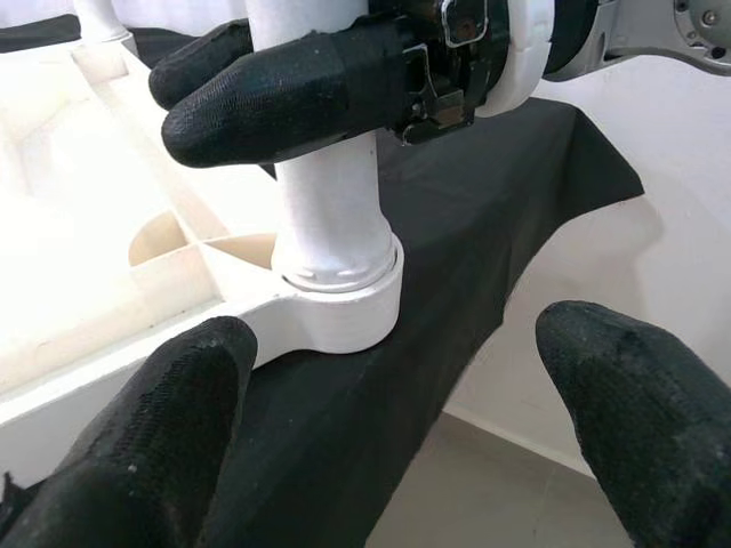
Along the camera's viewing axis, point (345,377) is 22.1 centimeters out.
In this image, the depth of the socket at (337,301) is roughly 20.8 centimeters.
From the socket at (337,301) to point (173,355) it is 13.1 centimeters.
The estimated depth of point (173,153) from the camera is 11.1 centimeters.
Along the camera's viewing axis, point (343,203) is 18.8 centimeters out.
Measured from the camera, point (264,138) is 11.1 centimeters away.
